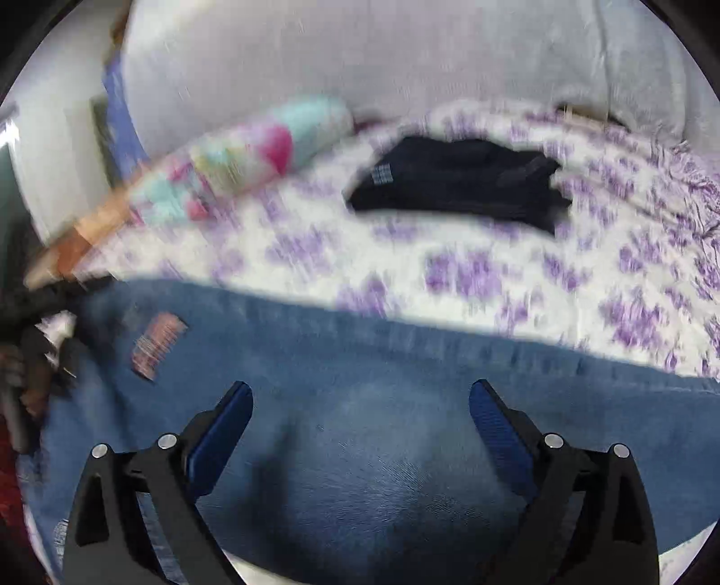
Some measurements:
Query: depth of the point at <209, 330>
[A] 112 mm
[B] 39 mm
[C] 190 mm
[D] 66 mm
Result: C
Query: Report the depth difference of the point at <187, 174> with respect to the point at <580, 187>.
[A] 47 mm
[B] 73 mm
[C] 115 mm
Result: B
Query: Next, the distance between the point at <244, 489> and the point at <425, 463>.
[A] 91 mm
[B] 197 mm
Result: A
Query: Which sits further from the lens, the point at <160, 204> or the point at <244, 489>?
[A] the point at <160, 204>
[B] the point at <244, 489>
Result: A
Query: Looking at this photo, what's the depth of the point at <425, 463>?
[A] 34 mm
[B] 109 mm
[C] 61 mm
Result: B
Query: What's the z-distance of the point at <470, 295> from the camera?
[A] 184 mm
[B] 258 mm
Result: A
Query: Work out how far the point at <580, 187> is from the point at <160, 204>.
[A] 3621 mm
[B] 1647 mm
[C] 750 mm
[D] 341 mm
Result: C
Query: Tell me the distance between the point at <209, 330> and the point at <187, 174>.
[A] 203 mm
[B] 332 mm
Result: B
